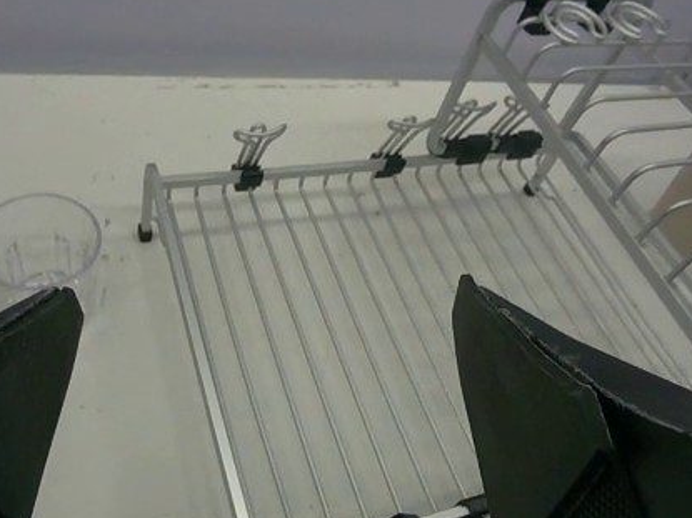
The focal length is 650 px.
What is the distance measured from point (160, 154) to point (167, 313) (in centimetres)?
18.4

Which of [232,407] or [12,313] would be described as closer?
[12,313]

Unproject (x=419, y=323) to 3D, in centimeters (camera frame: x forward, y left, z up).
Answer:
(57.2, -6.2, -5.5)

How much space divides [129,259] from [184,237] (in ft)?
0.170

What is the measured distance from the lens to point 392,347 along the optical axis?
1.810 feet

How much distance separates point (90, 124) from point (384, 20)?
361 millimetres

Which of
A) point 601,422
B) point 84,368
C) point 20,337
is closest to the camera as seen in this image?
point 601,422

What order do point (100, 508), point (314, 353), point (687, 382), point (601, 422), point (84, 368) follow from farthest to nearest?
point (687, 382) > point (314, 353) > point (84, 368) > point (100, 508) > point (601, 422)

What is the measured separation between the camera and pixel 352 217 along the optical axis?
62.8 centimetres

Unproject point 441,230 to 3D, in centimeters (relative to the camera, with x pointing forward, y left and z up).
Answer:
(64.6, -9.2, 2.8)

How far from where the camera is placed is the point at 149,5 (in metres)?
0.656

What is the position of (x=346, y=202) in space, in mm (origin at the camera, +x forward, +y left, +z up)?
(637, 1, 56)

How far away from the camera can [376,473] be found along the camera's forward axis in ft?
1.578

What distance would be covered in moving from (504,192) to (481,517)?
14.82 inches

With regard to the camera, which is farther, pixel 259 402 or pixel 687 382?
pixel 687 382

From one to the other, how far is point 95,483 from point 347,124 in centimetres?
44.8

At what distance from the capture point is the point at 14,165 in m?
0.562

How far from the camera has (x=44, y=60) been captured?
67.0 cm

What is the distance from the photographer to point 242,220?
59.1 centimetres

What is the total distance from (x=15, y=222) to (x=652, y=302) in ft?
1.897

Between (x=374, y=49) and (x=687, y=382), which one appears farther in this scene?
(x=374, y=49)

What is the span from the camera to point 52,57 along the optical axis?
67.1 cm

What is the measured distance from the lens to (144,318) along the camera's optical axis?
0.505 m
